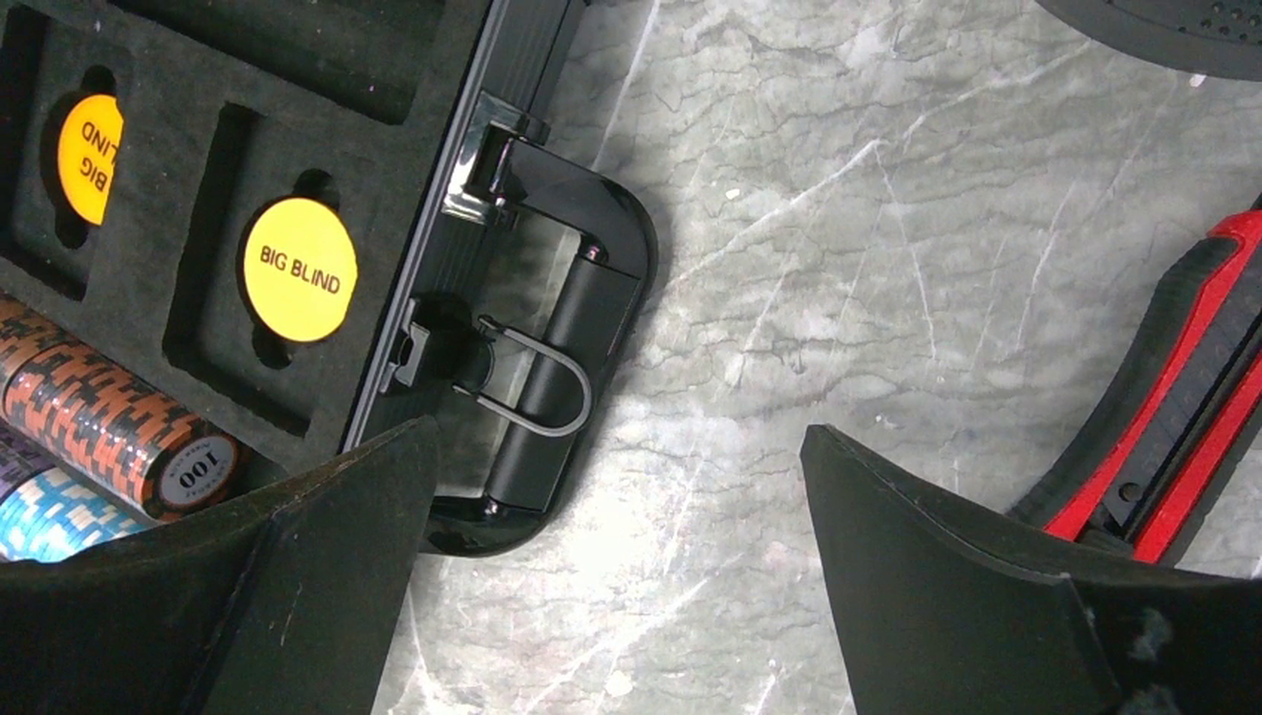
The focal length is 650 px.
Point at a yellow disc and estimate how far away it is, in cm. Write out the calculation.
Location: (299, 267)
Opposite edges: (299, 198), (299, 341)
Span in pixels = 341 - 198 = 143 px
True span ≈ 4.8 cm
Depth = focal length · true span / span in pixels = 650 · 4.8 / 143 = 21.8 cm
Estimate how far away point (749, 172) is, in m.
0.210
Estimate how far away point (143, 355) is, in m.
0.223
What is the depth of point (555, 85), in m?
0.220
